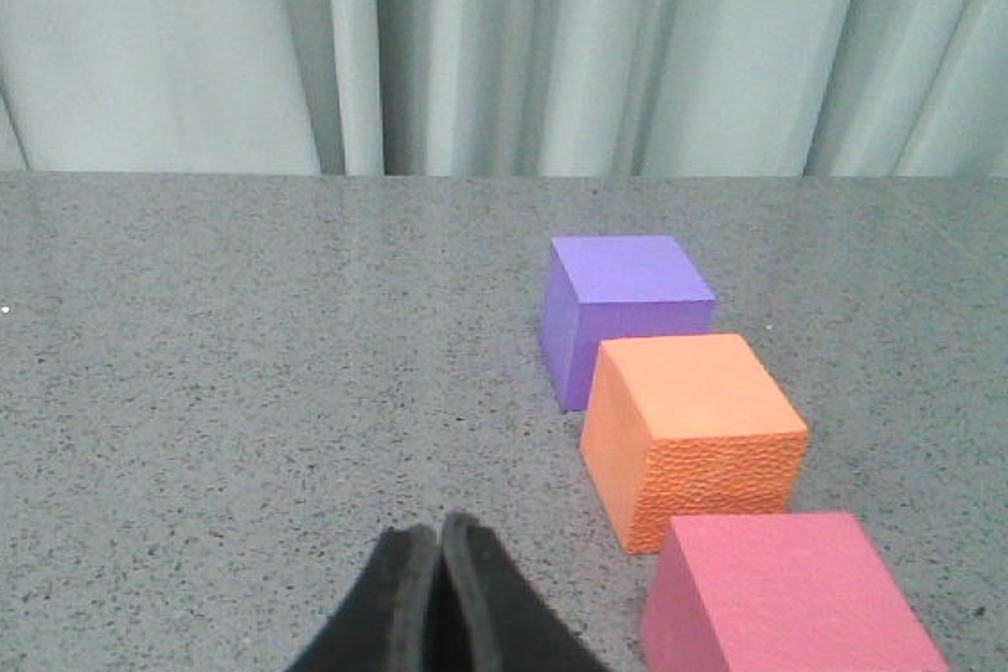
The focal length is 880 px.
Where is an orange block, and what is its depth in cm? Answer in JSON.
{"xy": [694, 432], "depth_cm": 30.9}
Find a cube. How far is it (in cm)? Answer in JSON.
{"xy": [789, 654], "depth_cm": 23.6}
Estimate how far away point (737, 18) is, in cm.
59.1
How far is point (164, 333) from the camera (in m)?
0.452
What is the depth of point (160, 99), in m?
0.587
